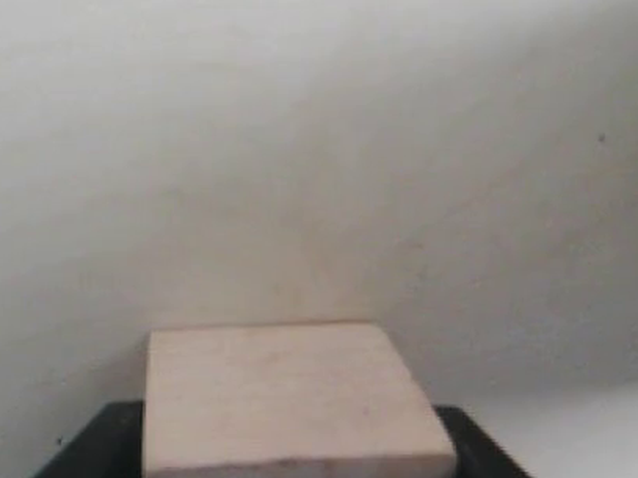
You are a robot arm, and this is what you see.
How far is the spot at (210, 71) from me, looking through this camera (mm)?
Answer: 116
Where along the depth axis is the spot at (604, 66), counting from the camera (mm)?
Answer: 129
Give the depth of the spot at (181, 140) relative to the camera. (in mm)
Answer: 119
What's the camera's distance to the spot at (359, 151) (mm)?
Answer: 125
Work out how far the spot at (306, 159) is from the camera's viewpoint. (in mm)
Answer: 124
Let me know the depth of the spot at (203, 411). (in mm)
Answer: 105
